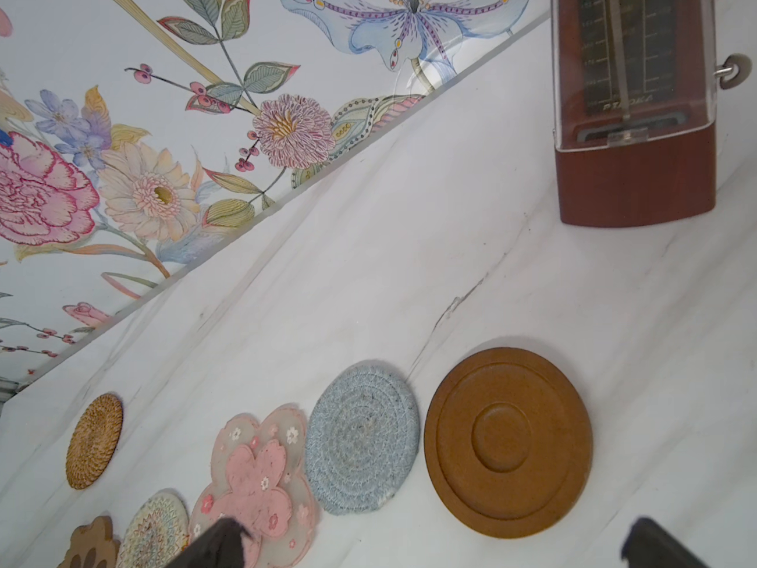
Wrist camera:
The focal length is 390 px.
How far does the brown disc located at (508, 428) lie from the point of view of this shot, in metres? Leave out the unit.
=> 0.251
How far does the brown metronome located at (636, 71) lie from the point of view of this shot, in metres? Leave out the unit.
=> 0.192
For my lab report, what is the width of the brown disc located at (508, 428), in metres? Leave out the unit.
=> 0.107
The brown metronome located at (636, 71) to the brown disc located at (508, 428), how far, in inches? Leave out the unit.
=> 7.7
